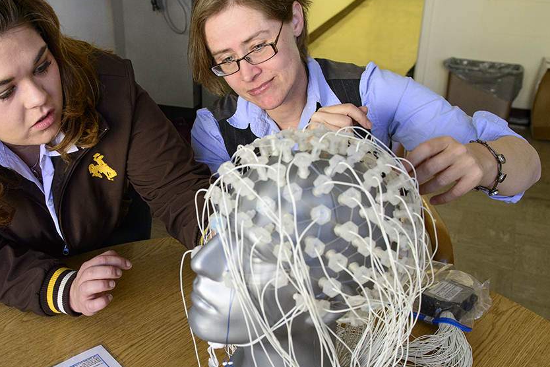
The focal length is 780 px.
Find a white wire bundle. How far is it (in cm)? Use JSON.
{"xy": [324, 262], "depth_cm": 100.2}
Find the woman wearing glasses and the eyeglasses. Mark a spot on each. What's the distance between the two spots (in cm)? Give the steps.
Woman wearing glasses: at (329, 90), depth ≈ 145.7 cm
Eyeglasses: at (249, 57), depth ≈ 137.2 cm
Offset in the image plane ≈ 16.2 cm
Depth offset = 145.7 - 137.2 = 8.5 cm
Total distance = √(offset in the image plane² + depth offset²) = √(16.2² + 8.5²) = 18.3 cm
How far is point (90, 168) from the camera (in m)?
1.414
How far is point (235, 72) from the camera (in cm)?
137.8
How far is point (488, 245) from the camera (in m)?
2.175
